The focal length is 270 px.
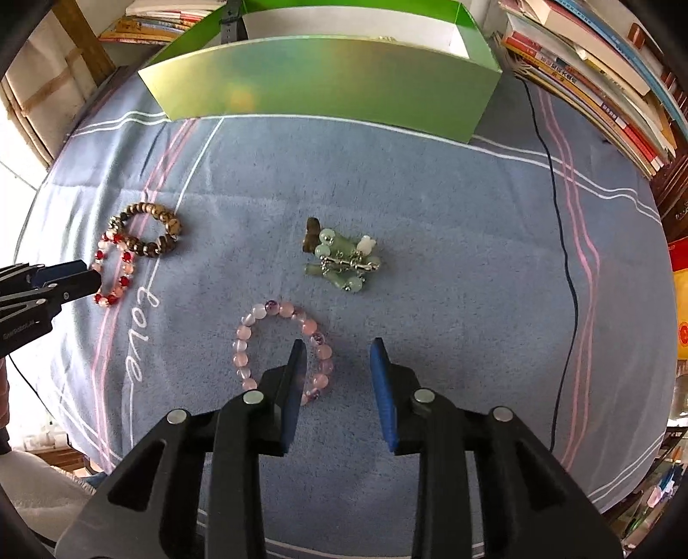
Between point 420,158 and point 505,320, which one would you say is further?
point 420,158

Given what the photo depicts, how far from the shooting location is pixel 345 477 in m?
0.115

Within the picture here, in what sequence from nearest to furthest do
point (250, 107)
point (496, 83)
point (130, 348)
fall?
point (496, 83) < point (130, 348) < point (250, 107)

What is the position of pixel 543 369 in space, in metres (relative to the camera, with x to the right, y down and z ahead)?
(0.129, 0.057, 0.124)

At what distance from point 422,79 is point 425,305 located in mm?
139

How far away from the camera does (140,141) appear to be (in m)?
0.187

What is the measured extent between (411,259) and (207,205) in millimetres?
138

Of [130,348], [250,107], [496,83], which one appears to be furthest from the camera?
[250,107]

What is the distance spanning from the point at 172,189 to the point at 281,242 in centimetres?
10.8

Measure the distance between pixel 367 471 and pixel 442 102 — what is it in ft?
0.752

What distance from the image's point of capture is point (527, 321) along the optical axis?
0.437 ft

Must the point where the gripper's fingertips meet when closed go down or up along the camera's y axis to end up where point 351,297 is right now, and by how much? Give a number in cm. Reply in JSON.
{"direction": "up", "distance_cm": 2.7}

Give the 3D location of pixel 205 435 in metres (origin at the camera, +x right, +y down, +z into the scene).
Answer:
(-0.041, 0.047, 0.062)

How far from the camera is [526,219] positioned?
151 millimetres

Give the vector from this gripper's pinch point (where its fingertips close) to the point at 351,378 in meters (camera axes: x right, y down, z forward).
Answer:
(0.005, 0.015, 0.001)

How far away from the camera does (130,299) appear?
145mm

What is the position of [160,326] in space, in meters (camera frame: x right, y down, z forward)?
(-0.116, 0.030, 0.140)

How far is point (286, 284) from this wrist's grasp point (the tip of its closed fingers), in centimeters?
4.9

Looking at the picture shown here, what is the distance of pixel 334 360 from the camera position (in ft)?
0.438

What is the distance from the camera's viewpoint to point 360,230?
0.497 ft

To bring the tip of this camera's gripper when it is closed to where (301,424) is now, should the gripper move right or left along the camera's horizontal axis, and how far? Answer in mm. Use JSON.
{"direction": "left", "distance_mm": 22}

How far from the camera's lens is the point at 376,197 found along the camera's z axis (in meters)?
0.157

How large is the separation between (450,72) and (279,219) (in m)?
0.142

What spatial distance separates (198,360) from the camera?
0.134 meters

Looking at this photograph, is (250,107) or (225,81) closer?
(225,81)

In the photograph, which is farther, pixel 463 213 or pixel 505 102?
pixel 505 102

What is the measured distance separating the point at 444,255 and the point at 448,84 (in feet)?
0.361
